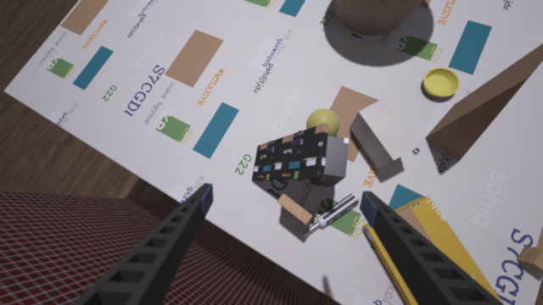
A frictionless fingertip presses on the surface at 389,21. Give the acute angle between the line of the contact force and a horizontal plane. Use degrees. 14
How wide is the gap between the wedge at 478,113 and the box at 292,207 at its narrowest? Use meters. 0.240
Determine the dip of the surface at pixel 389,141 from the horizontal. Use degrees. 0
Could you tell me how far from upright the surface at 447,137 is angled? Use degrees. 0
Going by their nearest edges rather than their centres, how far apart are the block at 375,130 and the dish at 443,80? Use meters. 0.103
